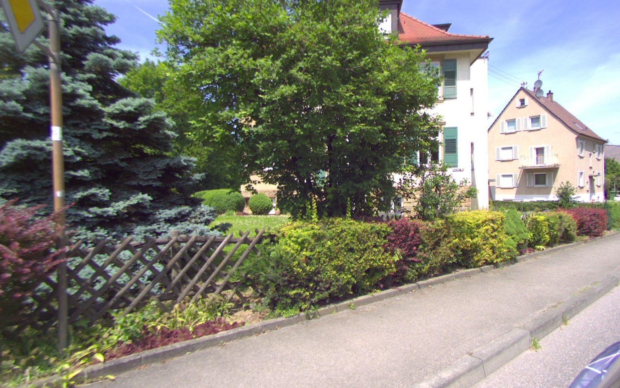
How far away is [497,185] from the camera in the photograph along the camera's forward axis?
3672 centimetres

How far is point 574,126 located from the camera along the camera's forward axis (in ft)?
103

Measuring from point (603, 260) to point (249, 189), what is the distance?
24.7 feet

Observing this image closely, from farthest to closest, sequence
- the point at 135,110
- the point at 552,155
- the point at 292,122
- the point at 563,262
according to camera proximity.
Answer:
the point at 552,155, the point at 563,262, the point at 135,110, the point at 292,122

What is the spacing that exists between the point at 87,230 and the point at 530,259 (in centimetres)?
779

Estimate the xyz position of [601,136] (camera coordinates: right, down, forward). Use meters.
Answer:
(29.57, -5.61, 35.29)

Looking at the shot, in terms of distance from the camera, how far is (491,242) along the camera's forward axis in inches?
243

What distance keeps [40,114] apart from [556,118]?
1536 inches

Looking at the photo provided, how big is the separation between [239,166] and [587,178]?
3916cm

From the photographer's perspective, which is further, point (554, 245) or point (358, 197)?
point (554, 245)

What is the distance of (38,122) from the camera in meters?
4.11

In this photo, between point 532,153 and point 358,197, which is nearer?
point 358,197

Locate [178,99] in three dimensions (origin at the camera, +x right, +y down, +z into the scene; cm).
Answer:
(-172, -119, 461)

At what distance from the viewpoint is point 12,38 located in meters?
2.14

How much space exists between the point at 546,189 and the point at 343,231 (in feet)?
120

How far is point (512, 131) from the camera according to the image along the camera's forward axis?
35.5 metres

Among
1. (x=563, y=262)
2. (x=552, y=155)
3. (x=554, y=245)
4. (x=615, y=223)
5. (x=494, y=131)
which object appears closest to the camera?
(x=563, y=262)

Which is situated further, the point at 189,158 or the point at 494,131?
the point at 494,131

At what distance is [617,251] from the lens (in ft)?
28.1

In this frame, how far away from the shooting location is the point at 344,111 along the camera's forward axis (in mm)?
4053

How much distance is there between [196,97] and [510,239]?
643 centimetres

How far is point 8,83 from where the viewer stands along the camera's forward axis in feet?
12.9

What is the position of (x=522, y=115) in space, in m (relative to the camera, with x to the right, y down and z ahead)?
(21.13, -7.48, 34.72)
